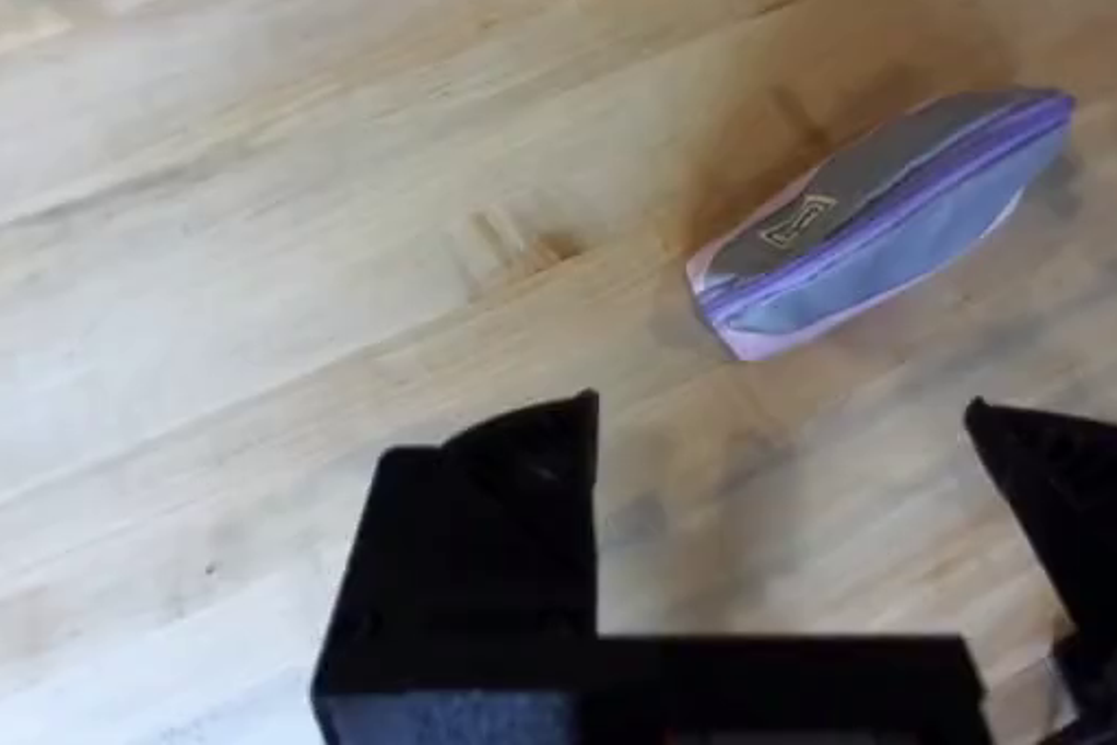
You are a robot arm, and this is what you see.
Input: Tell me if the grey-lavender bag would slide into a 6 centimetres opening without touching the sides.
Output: No
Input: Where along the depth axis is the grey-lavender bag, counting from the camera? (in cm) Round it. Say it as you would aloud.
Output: Thirty-eight centimetres
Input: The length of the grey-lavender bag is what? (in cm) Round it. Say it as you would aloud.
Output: Twenty-one centimetres
